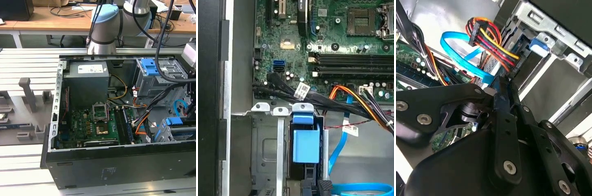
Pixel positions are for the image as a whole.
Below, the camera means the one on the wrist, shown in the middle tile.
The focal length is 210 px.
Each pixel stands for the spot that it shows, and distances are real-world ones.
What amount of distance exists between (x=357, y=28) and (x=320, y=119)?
0.635 ft

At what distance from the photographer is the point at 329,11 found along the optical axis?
1.038 ft

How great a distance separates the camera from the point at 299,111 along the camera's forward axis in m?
0.168

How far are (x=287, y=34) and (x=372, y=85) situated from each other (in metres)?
0.145

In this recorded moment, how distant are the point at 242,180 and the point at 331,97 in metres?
0.157

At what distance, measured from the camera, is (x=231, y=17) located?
0.166 meters

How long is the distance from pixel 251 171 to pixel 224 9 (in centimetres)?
23.7

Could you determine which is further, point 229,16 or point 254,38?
point 254,38

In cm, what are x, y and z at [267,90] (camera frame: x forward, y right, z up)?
(26.4, -3.6, 0.9)

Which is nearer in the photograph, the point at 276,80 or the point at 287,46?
the point at 276,80

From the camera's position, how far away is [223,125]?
158mm

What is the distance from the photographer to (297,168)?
0.169 m

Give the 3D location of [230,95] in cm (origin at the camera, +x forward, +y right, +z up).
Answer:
(16.2, -5.0, 0.2)

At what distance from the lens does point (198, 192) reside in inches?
5.95

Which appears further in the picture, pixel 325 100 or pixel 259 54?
pixel 259 54

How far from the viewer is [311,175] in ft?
0.556

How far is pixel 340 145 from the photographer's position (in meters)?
0.250
